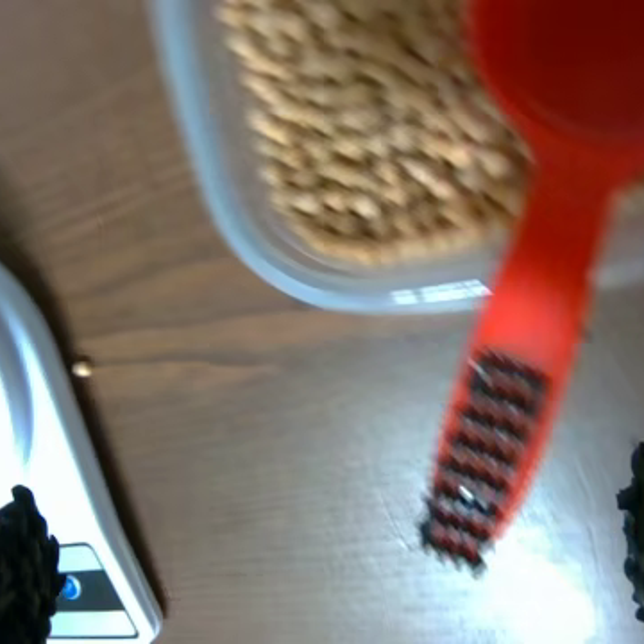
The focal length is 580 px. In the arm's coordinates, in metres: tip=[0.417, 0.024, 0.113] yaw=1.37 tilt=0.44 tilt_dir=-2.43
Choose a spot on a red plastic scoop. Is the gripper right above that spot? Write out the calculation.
Red plastic scoop: at (623, 79)
Where the gripper would land: (438, 363)
Gap right in the picture: about 0.046 m
Gap up in the picture: about 0.081 m
Picture right, in the arm's axes = (cos(yaw), sin(yaw)) = (cos(1.37), sin(1.37)) = (0.199, 0.980)
Picture up, in the arm's axes = (-sin(yaw), cos(yaw)) = (-0.980, 0.199)
Move = gap right * picture right + gap up * picture up = 0.046 * (0.199, 0.980) + 0.081 * (-0.980, 0.199) = (-0.070, 0.061) m
Target = tip + move = (0.417, 0.024) + (-0.070, 0.061) = (0.347, 0.085) m
Length of the move = sqrt((-0.070)^2 + 0.061^2) = 0.093 m
Lined up (within 0.02 m)? 0.093 >= 0.02, so no
